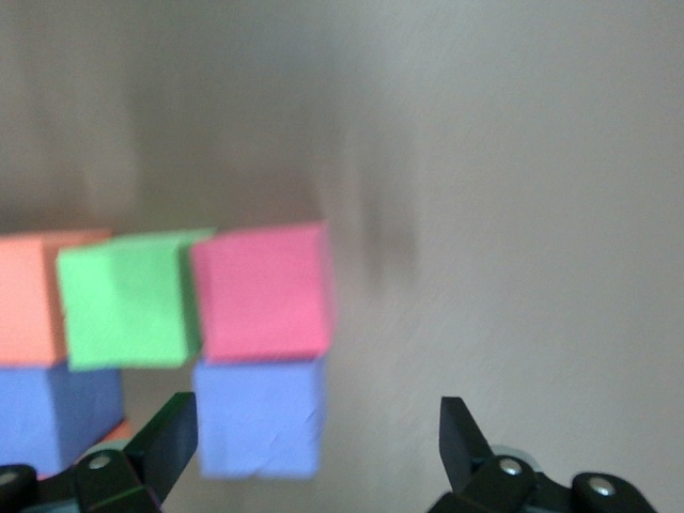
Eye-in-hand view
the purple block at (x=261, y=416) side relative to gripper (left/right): Left
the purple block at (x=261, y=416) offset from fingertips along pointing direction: 2.9 cm
